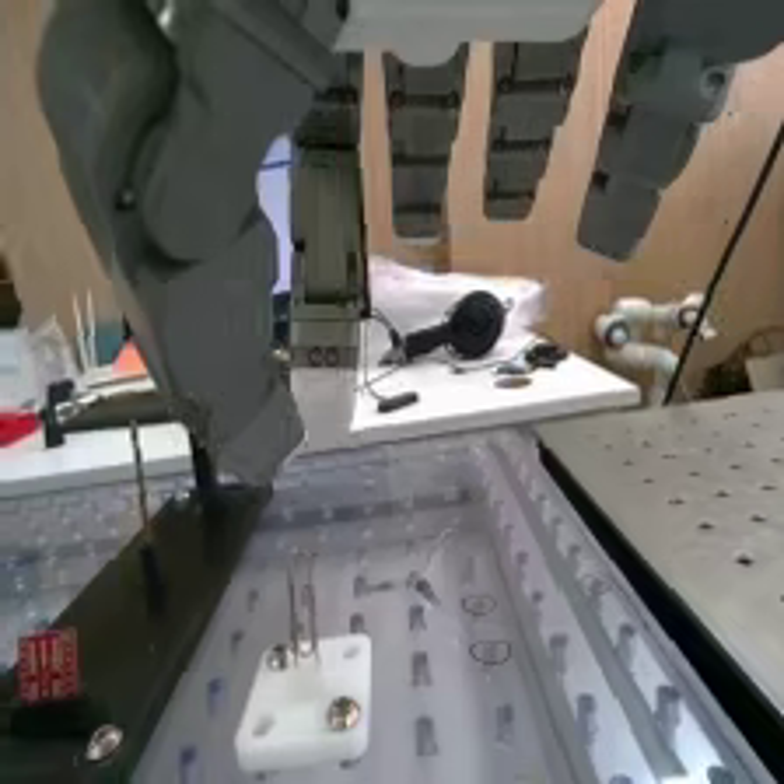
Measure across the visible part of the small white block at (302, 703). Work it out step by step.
Physical size ≈ 4.1 cm
Opposite edges: (246, 703), (369, 703)
Size in the image = 369 - 246 = 123 px
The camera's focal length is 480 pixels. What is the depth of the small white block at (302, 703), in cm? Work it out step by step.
Depth = focal length · physical size / size in the image = 480 · 4.1 / 123 = 16.0 cm
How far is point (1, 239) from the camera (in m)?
2.601
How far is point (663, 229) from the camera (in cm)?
265.1
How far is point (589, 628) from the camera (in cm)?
17.8
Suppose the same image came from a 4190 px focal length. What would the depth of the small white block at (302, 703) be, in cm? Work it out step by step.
Depth = focal length · physical size / size in the image = 4190 · 4.1 / 123 = 139.7 cm
